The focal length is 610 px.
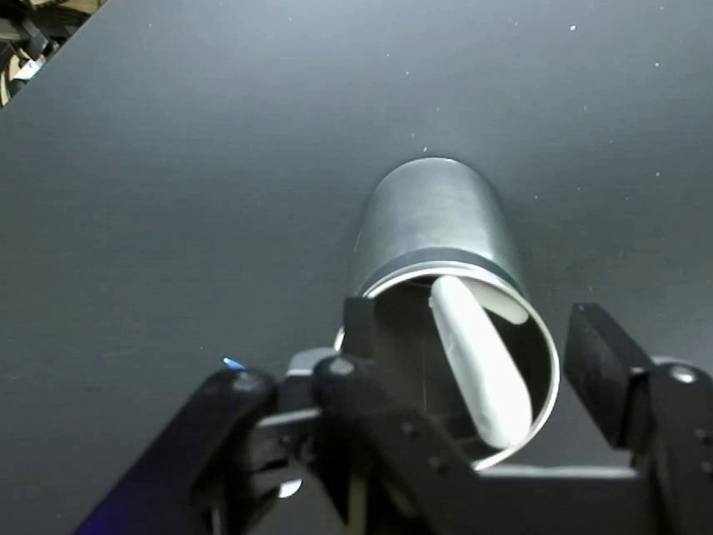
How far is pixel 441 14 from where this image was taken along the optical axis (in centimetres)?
40.1

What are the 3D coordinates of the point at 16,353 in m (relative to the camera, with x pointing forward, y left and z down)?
(0.520, 0.287, 0.073)

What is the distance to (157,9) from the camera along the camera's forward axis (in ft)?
1.374

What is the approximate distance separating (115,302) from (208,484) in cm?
43.7

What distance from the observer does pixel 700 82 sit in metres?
0.400

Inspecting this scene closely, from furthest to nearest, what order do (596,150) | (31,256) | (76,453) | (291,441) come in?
(76,453) → (31,256) → (596,150) → (291,441)

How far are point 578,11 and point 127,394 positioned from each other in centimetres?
45.2

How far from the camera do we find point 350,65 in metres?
0.417

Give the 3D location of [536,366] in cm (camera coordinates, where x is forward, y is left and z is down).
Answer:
(22.8, -6.7, 3.7)

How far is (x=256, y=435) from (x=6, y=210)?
0.456 metres

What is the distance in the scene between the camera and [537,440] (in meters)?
0.498

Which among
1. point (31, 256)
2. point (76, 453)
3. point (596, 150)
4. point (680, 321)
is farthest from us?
point (76, 453)

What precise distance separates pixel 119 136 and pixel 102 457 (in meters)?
0.286

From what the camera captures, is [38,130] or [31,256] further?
[31,256]

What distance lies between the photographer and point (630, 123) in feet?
1.353

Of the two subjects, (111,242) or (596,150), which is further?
(111,242)

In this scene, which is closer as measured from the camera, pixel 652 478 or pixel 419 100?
pixel 652 478

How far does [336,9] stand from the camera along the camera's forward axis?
407 mm

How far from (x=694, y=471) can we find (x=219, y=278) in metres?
0.420

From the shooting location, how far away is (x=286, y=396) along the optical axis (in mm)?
122

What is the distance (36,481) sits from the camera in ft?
1.843

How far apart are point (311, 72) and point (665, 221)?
0.269 m

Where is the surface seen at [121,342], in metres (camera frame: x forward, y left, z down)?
(0.505, 0.193, 0.062)
